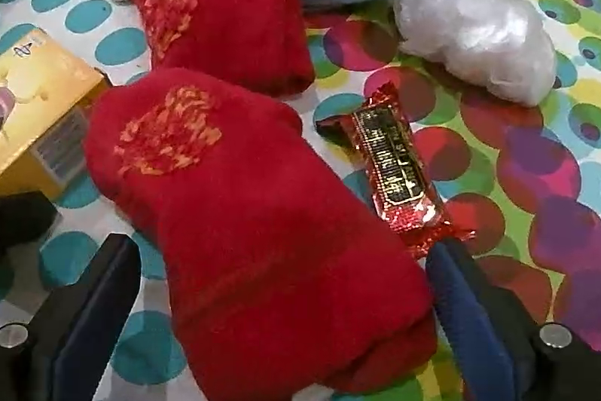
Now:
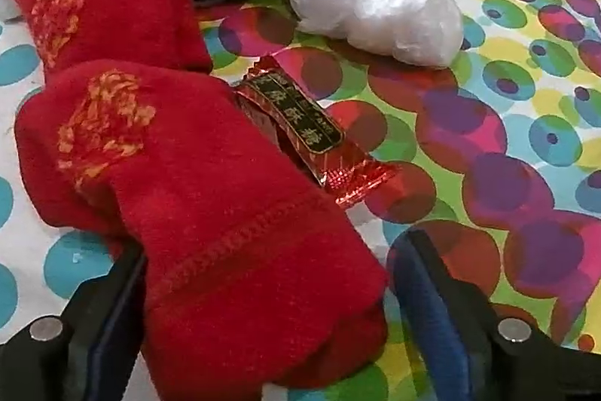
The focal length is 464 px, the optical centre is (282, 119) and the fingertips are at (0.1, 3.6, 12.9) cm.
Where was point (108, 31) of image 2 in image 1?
[219, 33]
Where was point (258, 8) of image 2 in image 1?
[363, 22]
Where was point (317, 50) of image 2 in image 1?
[414, 72]
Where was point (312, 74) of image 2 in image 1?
[406, 96]
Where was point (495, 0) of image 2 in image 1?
[592, 40]
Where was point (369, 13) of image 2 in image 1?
[468, 45]
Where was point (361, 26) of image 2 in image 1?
[459, 56]
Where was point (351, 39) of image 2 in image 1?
[448, 66]
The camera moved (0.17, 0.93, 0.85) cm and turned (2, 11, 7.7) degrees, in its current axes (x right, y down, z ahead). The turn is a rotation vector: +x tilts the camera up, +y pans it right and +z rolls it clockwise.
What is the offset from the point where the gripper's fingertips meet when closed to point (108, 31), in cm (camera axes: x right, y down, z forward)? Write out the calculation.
In image 1: (219, 33)
Lens distortion: too large to triangulate
Depth ≈ 13.5 cm
Right of the camera ≈ -5.4 cm
Down from the camera ≈ -2.7 cm
From the fingertips = (right, down, depth) − fingertips = (-5.4, -2.7, 13.5) − (0.1, 3.6, 12.9) = (-5.5, -6.3, 0.6) cm
Between the fingers? no
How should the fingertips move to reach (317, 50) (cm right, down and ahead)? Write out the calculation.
In image 1: (414, 72)
Lens distortion: too large to triangulate
Depth ≈ 17.7 cm
Right of the camera = (x − centre x) × depth ÷ focal length = (317 − 282) × 17.7 ÷ 464 = 1.3 cm
Down from the camera = (y − centre y) × depth ÷ focal length = (50 − 119) × 17.7 ÷ 464 = -2.6 cm
From the fingertips = (right, down, depth) − fingertips = (1.3, -2.6, 17.7) − (0.1, 3.6, 12.9) = (1.2, -6.2, 4.8) cm
Between the fingers? no
